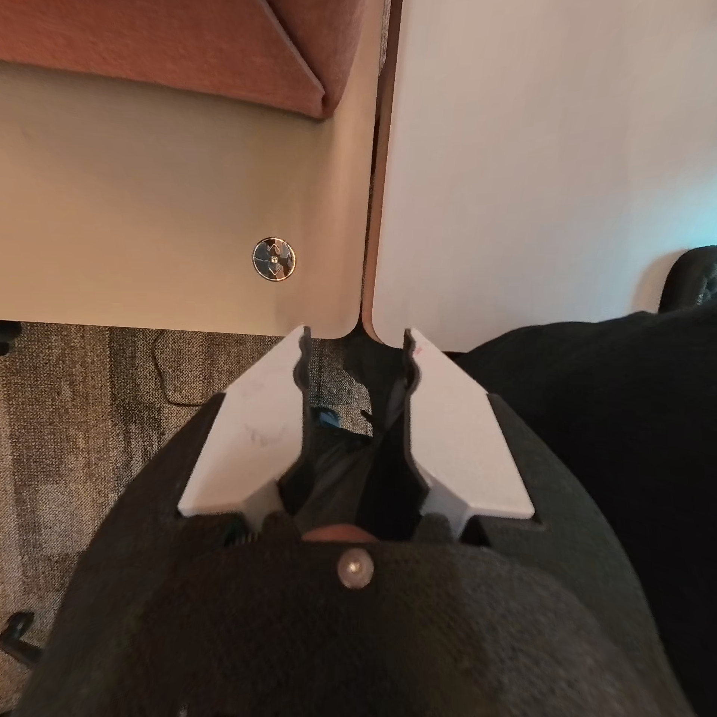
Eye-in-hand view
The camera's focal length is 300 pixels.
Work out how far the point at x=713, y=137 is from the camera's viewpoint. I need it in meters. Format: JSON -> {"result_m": 0.286}
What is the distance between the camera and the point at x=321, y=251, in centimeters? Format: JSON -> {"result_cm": 25.7}
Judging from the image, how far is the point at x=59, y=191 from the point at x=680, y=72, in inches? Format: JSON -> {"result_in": 20.3}
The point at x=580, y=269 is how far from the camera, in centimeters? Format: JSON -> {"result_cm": 27.6}
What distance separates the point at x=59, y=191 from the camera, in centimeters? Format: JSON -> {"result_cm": 21.2}
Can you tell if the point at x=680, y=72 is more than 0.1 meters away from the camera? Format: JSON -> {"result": true}
